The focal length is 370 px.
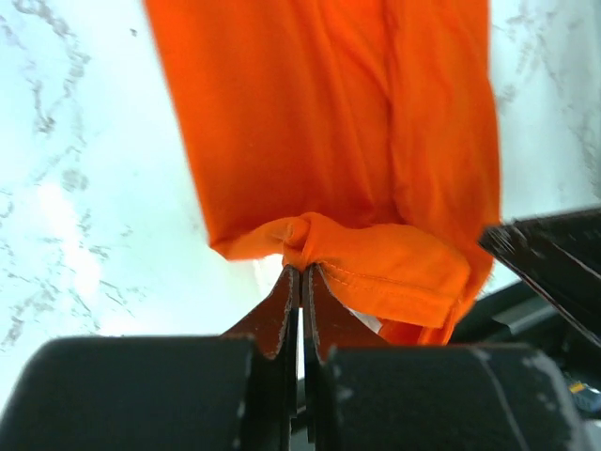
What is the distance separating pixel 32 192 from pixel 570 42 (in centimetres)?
40.3

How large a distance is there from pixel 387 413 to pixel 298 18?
0.229 metres

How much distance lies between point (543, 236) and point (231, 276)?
0.177 meters

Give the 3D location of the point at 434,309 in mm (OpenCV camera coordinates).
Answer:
(61, 39, 174)

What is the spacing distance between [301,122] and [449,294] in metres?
0.129

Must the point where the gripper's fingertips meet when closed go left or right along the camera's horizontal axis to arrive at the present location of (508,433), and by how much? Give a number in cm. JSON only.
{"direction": "right", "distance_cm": 1.8}

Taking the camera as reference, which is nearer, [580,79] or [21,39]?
[21,39]

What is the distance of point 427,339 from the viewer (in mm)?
194

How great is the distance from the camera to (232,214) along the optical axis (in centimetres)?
22.4

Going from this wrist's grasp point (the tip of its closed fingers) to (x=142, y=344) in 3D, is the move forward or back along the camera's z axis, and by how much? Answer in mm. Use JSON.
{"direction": "back", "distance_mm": 115}

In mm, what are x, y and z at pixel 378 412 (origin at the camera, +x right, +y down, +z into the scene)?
(6, 15, 30)

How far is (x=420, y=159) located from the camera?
25.2 centimetres

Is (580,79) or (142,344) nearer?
(142,344)

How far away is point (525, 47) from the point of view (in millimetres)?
287

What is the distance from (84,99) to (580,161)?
0.391 meters

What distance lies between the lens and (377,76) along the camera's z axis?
0.236 metres

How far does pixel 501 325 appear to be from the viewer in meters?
0.333

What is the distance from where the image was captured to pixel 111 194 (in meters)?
0.202

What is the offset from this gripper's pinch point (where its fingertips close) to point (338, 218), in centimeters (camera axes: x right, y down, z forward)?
(2.3, -2.4, 9.4)

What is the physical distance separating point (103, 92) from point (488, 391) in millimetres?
220

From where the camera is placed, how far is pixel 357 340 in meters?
0.078

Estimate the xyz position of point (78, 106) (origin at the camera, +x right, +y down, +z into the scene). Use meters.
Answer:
(-0.118, -0.063, 0.190)

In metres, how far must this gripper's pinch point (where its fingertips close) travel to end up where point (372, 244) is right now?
0.035

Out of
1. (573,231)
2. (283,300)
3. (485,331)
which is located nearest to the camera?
(283,300)

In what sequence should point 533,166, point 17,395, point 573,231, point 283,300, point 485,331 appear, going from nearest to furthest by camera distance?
1. point 17,395
2. point 283,300
3. point 573,231
4. point 533,166
5. point 485,331

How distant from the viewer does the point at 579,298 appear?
176 millimetres

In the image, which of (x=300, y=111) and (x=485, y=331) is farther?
(x=485, y=331)
